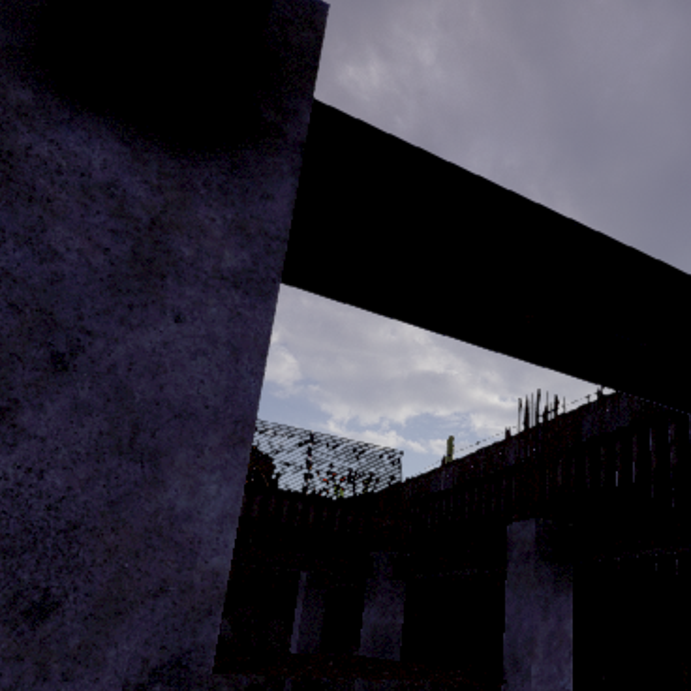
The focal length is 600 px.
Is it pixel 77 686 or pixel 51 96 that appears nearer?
pixel 77 686

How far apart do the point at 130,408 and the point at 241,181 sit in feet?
1.80

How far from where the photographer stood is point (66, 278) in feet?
3.91

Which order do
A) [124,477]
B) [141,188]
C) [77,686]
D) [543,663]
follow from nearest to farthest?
[77,686], [124,477], [141,188], [543,663]

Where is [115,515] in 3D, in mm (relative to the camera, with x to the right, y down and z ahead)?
(-378, 294, 1057)

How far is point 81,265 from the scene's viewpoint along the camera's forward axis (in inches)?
47.6

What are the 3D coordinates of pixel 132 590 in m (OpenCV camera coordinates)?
(-0.35, 0.41, 1.02)

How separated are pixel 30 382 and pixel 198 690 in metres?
0.58

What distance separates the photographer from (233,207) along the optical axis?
137 cm

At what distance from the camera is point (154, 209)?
1.30 meters

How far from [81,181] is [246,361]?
439mm

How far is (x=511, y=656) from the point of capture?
6.73 meters

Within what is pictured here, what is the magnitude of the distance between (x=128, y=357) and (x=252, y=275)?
0.30 metres

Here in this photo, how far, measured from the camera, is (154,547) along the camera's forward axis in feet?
3.46

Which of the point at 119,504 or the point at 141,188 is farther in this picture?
the point at 141,188

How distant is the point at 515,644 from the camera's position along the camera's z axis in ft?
22.1

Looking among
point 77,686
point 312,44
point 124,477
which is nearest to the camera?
point 77,686

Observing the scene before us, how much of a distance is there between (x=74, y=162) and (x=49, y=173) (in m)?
0.05

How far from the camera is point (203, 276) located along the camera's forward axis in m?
1.28

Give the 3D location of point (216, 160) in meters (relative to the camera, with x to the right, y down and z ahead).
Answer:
(-0.25, -0.37, 1.40)

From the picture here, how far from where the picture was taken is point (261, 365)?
1.25m

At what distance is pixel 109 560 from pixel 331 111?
1278mm

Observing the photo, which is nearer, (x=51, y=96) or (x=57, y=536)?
(x=57, y=536)
